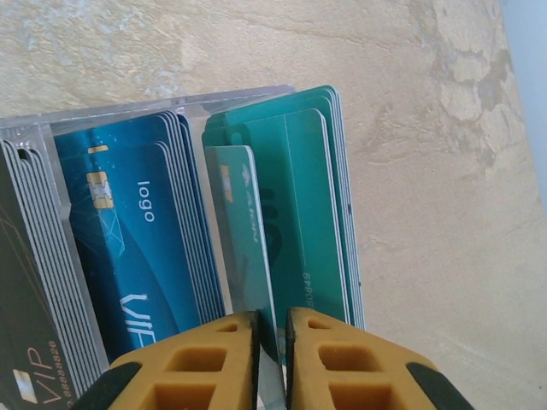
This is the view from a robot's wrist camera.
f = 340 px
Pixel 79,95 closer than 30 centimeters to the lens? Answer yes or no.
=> yes
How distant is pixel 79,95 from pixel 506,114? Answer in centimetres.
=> 27.8 centimeters or so.
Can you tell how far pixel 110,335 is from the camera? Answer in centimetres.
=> It's roughly 10.4 centimeters from the lens.
